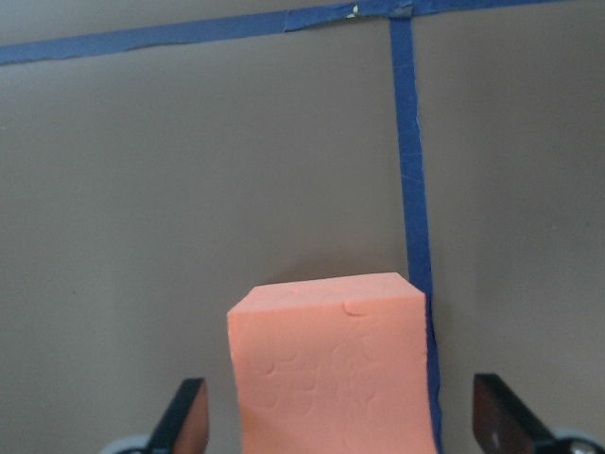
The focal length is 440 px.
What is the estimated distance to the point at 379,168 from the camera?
0.624 feet

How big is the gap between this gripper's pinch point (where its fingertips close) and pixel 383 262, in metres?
0.057

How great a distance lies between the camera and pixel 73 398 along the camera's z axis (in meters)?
0.200

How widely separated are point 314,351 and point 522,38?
0.158 meters

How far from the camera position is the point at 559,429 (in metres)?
0.189

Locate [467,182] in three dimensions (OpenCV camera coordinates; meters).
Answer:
(0.070, -0.020, 0.188)

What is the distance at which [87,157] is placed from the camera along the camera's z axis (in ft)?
0.648

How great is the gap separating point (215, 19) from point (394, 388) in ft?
0.546

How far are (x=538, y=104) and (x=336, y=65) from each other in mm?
88

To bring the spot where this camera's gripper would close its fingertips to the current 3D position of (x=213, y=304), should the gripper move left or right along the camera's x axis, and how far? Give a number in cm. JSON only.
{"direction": "left", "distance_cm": 5.3}

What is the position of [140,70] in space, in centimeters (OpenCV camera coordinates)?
(-7.3, -7.0, 19.5)

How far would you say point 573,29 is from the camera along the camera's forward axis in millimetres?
185

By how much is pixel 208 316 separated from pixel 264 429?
0.073 meters

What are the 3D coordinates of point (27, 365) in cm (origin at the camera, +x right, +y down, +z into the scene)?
(-12.7, 6.3, 20.1)

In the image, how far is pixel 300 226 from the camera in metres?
0.193

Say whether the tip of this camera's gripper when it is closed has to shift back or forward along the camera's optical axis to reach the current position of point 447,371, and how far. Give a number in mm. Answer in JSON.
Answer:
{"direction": "forward", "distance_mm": 30}

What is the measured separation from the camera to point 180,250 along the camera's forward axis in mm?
196

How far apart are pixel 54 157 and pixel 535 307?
0.731 feet

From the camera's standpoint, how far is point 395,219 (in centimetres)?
19.0

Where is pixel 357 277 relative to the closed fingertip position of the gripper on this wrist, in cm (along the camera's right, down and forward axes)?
(1.1, -3.7, 2.8)

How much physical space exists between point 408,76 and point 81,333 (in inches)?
7.29

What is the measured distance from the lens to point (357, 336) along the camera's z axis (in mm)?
133
